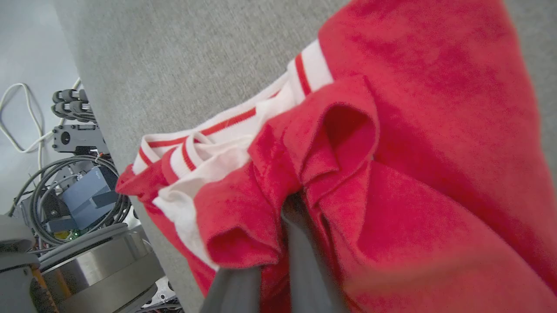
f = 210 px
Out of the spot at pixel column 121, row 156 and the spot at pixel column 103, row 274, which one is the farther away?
The spot at pixel column 103, row 274
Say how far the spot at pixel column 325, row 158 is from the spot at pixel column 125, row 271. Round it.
34 cm
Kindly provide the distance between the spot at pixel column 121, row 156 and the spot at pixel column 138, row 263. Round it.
24 cm
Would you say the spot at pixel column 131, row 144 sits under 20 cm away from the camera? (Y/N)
Y
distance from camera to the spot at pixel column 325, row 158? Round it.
9 cm
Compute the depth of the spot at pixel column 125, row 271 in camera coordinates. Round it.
29 cm
